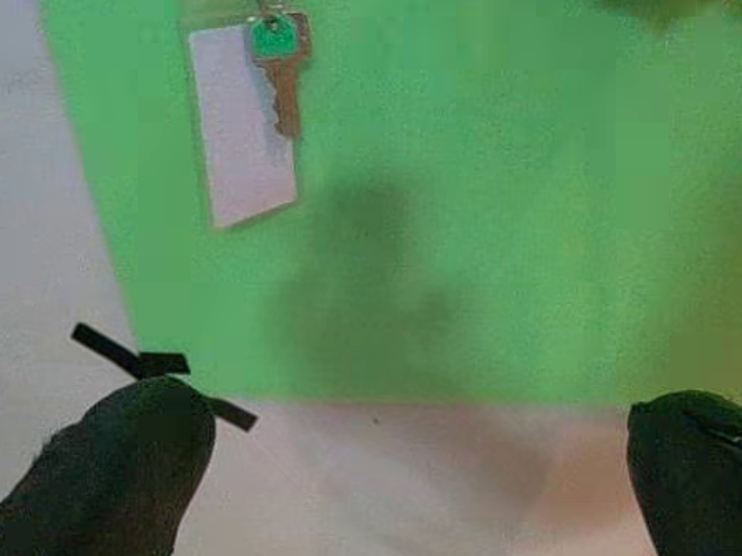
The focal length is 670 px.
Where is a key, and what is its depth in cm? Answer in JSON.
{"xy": [278, 37], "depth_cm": 26.6}
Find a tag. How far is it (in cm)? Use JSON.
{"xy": [248, 155], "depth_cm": 28.9}
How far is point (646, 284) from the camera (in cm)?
35.7
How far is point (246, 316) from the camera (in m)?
0.386
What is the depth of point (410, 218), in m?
0.339
